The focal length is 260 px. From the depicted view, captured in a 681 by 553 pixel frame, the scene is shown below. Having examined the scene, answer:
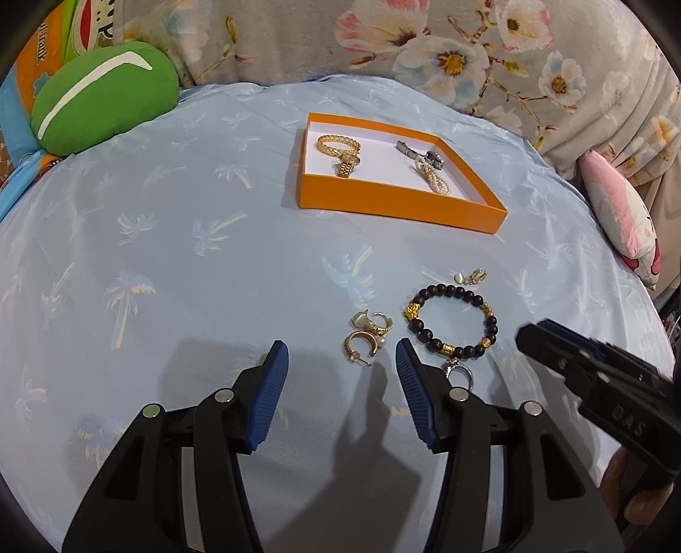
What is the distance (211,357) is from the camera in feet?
0.386

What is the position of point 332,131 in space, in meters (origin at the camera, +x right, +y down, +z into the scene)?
(-0.012, -0.209, 0.337)

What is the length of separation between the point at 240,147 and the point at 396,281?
24.4 cm

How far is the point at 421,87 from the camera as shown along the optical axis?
18.08 inches

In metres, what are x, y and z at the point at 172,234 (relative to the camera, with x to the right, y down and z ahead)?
(-0.126, -0.031, 0.166)

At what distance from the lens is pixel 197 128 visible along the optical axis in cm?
30.1

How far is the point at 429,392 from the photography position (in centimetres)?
7.9

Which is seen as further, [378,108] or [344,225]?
[378,108]

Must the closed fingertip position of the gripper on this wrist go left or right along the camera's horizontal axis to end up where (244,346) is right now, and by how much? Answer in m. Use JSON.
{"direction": "left", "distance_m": 0.049}

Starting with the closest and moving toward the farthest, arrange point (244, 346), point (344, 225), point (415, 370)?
1. point (415, 370)
2. point (244, 346)
3. point (344, 225)

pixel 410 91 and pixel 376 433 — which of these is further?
pixel 410 91

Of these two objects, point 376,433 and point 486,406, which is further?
point 376,433

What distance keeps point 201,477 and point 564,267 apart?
0.379 m

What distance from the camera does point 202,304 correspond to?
0.136m

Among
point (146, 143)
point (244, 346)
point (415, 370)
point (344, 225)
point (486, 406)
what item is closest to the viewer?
point (486, 406)

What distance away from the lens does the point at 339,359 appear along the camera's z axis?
13.2cm

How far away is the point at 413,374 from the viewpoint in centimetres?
9.3

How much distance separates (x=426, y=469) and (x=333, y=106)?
0.513 meters

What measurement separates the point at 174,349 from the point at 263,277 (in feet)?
0.230

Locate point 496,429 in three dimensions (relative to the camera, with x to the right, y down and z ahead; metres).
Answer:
(0.049, 0.048, 0.061)

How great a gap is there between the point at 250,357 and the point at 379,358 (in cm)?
6.8

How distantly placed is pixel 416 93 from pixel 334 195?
0.447 meters

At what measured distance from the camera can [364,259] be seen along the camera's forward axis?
18.2cm

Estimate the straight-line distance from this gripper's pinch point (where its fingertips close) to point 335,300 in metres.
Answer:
0.032

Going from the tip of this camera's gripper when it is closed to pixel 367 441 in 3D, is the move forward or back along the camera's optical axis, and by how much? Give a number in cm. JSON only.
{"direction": "back", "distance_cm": 2.5}

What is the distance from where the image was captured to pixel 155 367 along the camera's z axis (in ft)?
0.346

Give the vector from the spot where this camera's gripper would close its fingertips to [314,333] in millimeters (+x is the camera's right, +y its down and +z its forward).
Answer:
(-14, -4, 9)
